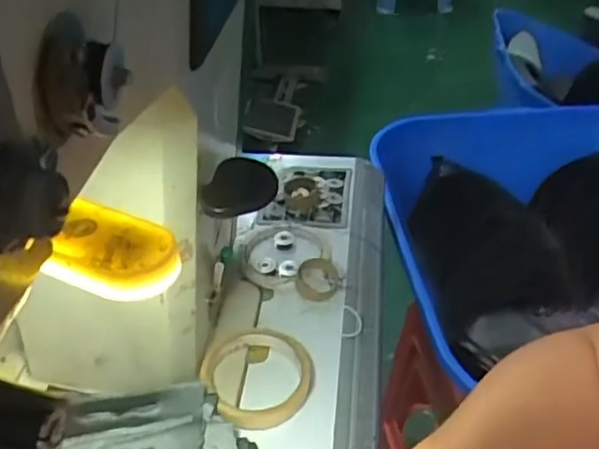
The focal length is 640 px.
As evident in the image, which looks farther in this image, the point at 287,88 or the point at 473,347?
the point at 287,88

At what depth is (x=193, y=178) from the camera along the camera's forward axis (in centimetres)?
37.3

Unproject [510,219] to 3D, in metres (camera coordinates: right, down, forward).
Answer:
(0.310, -0.007, 0.938)

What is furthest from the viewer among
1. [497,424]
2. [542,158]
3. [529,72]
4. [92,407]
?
[529,72]

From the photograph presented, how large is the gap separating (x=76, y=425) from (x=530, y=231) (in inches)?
27.20

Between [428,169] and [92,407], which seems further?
[428,169]

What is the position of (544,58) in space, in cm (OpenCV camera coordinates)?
(74.7, -50.5, 194.4)

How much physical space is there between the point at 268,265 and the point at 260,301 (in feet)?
0.154

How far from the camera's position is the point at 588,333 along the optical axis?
1.360ft

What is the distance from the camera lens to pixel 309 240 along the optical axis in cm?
66.4

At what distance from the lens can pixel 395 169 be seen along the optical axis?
3.204 feet

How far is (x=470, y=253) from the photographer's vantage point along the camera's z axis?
885mm

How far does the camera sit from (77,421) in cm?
46.2

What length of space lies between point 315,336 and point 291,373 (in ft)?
0.195

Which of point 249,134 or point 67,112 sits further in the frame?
point 249,134

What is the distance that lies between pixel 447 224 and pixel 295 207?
31.3 centimetres

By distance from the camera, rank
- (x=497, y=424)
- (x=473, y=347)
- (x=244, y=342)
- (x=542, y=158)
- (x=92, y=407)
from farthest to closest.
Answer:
(x=542, y=158), (x=473, y=347), (x=244, y=342), (x=92, y=407), (x=497, y=424)

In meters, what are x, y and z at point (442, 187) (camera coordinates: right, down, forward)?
(0.213, -0.055, 0.949)

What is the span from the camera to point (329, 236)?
0.676 meters

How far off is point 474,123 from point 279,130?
1.180 metres

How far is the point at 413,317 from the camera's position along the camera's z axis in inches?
38.07

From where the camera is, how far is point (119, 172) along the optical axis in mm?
357

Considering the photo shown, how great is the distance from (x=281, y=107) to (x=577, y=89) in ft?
2.942
